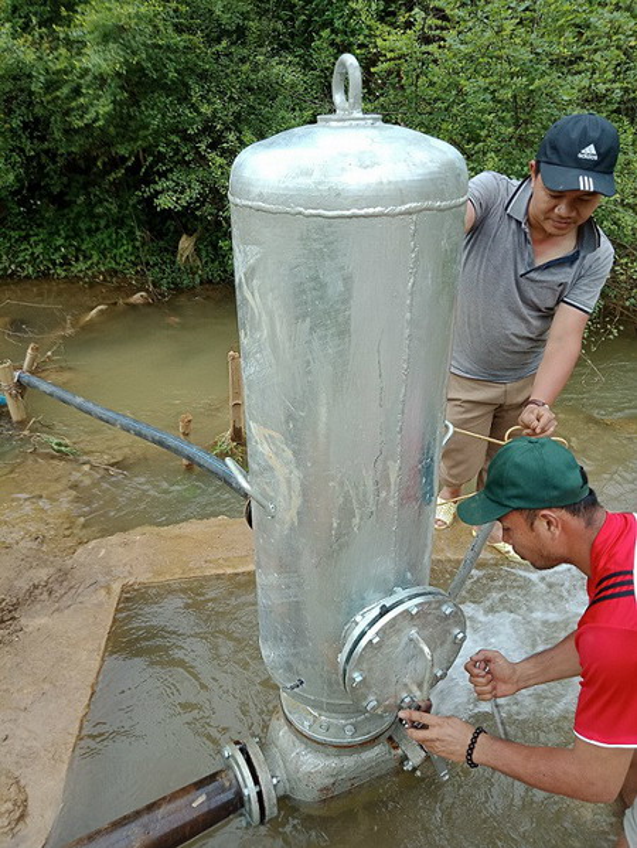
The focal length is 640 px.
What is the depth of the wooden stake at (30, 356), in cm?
524.6
